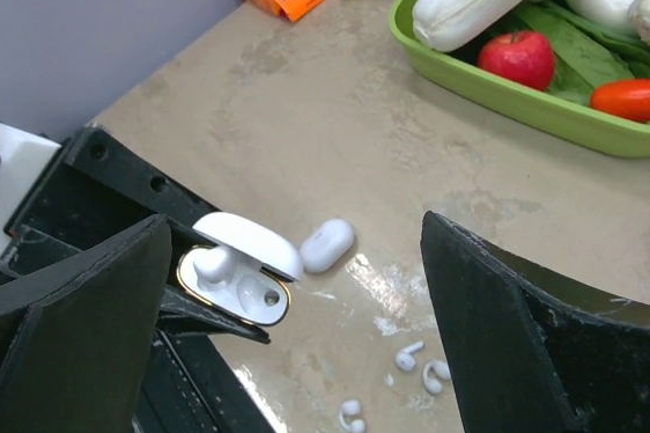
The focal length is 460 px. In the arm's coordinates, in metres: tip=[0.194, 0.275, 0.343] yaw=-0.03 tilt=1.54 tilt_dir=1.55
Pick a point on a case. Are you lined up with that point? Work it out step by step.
Case: pixel (238, 283)
Going straight down, the gripper lands at: (397, 406)
Offset right in the picture ~ -0.040 m
Offset up in the picture ~ 0.007 m
Picture right, in the arm's axes = (cos(yaw), sin(yaw)) = (cos(-0.03), sin(-0.03)) = (1.000, -0.030)
Picture up, in the arm's axes = (-sin(yaw), cos(yaw)) = (0.030, 1.000)
Move = offset right * picture right + offset up * picture up = -0.040 * (1.000, -0.030) + 0.007 * (0.030, 1.000) = (-0.040, 0.008) m
Target = tip + move = (0.194, 0.275) + (-0.040, 0.008) = (0.154, 0.283) m
Distance to move = sqrt((-0.040)**2 + 0.008**2) = 0.041 m
Lined up (within 0.02 m)? 0.041 >= 0.02, so no
